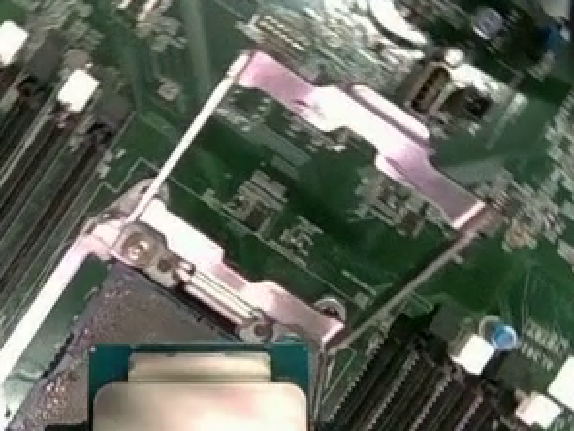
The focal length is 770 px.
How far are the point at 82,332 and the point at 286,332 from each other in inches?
2.02

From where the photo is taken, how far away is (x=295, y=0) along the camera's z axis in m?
0.20

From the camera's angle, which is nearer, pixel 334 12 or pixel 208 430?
pixel 208 430

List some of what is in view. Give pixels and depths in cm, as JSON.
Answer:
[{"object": "cpu cover", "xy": [365, 119], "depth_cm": 20.3}]

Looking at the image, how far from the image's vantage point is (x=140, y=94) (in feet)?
0.64

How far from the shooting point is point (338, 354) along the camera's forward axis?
0.21 metres

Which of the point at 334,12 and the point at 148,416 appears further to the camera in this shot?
the point at 334,12

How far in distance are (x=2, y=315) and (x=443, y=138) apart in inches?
4.88

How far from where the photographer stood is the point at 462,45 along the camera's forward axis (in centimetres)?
21.0

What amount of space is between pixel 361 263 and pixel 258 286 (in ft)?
0.10

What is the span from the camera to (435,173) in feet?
0.69

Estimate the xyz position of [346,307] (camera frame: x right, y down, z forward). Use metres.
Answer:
(0.015, 0.024, 0.210)

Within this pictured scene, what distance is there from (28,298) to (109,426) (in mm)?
56

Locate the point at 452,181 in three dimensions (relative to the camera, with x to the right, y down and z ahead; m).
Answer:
(0.043, -0.009, 0.212)

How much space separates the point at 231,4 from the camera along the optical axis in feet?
0.65

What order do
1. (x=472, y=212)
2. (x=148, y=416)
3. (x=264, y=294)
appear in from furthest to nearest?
(x=472, y=212) > (x=264, y=294) > (x=148, y=416)

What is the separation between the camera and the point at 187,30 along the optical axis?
197 mm

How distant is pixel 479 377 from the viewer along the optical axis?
20.5 centimetres
